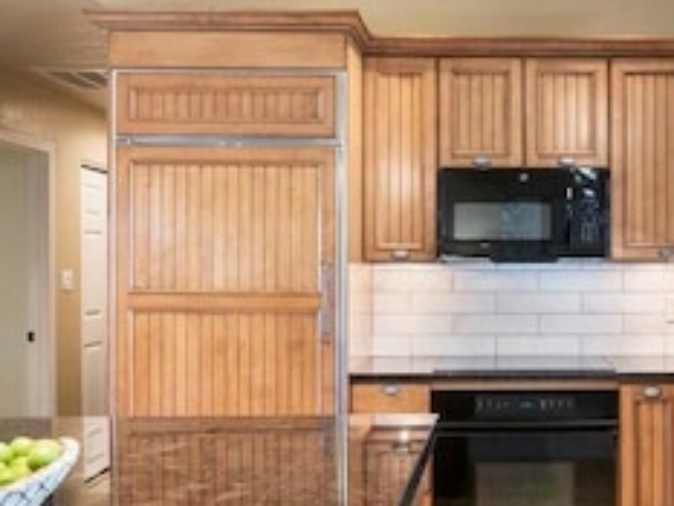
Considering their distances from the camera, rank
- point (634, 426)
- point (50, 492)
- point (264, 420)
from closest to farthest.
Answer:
1. point (50, 492)
2. point (264, 420)
3. point (634, 426)

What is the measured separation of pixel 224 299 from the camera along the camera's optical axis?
3.57 metres

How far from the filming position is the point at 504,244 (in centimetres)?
348

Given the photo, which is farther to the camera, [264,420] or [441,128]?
[441,128]

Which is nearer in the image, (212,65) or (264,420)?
(264,420)

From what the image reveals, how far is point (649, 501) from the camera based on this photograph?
3.11m

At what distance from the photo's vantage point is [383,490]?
148 centimetres

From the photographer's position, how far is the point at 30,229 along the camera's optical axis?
235 inches

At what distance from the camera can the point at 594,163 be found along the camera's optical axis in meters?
3.50

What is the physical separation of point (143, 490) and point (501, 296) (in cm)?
248

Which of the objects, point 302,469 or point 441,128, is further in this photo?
point 441,128

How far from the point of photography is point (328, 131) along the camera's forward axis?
3.47m

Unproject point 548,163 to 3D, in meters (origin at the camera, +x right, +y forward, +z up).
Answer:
(0.97, 3.54, 0.41)

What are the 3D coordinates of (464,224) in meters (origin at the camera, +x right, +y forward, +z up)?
(0.58, 3.52, 0.13)

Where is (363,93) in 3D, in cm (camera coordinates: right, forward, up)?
(15, 373, 72)

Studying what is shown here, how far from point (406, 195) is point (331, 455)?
2053 mm

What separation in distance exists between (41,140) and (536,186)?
370 centimetres

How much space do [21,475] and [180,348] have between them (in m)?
2.19

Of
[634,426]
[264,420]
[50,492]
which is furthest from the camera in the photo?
[634,426]

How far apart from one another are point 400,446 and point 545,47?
2.33m

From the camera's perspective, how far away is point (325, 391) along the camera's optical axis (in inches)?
135

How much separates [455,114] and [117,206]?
1470 millimetres

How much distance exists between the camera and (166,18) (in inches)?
143
